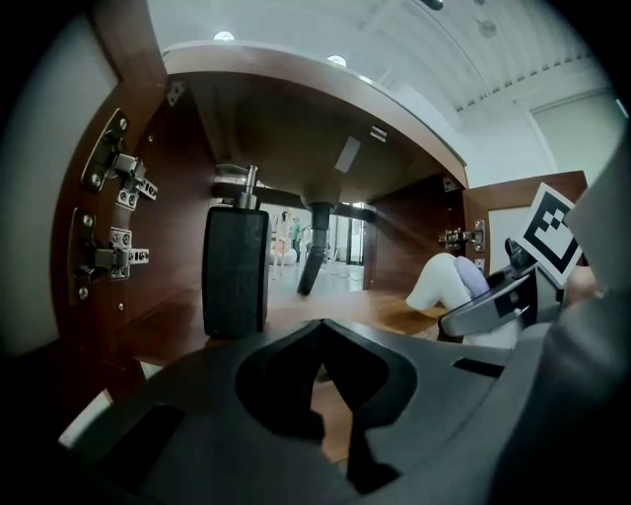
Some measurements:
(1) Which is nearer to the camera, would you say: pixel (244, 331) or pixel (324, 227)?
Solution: pixel (244, 331)
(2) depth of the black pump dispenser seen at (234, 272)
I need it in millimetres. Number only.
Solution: 128
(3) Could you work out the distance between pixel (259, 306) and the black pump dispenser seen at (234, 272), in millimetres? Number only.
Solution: 41
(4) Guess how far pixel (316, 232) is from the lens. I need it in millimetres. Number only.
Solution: 301
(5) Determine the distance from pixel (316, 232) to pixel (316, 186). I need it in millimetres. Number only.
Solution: 91
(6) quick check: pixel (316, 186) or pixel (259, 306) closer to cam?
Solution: pixel (259, 306)
